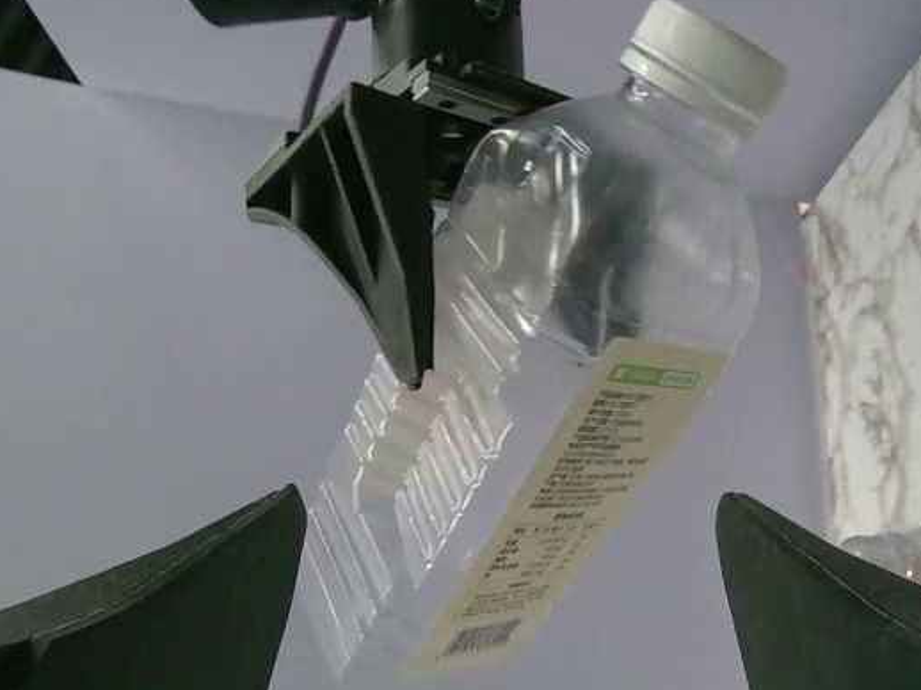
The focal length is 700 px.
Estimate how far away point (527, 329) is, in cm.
16.9
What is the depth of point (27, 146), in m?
0.809
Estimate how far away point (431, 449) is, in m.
0.210
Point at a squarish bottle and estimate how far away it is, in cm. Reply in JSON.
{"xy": [596, 228], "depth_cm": 16.2}
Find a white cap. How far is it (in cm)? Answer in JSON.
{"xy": [683, 54], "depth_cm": 16.7}
